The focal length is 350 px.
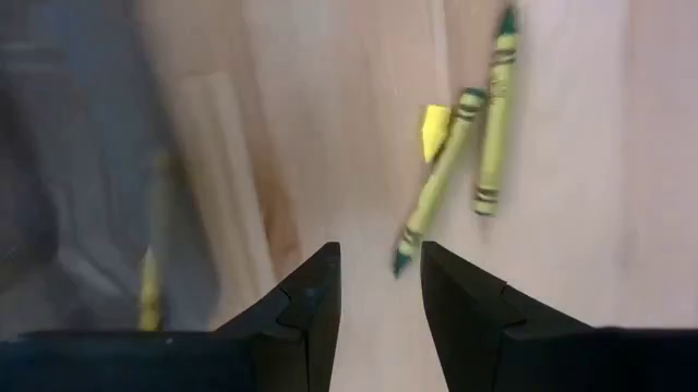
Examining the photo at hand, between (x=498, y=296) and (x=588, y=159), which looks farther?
(x=588, y=159)

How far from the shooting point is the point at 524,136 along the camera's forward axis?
0.531 feet

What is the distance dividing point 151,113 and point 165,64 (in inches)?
0.83

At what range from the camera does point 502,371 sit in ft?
0.198

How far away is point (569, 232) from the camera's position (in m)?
0.175

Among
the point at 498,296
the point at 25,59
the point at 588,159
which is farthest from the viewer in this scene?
the point at 588,159

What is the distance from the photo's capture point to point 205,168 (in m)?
0.154

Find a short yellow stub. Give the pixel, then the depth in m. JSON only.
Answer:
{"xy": [434, 129], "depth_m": 0.154}

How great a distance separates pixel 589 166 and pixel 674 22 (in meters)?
0.070

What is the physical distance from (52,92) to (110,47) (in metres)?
0.030

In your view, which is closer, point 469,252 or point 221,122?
point 221,122

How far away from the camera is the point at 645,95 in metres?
0.162

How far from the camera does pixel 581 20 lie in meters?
0.152

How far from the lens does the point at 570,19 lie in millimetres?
152

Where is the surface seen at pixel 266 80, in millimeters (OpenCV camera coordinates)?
(-35, -50, 148)

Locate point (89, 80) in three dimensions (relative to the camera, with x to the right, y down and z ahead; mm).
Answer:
(-106, -48, 141)

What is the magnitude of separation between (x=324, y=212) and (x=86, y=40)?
118mm

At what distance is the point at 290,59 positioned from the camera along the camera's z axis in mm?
147
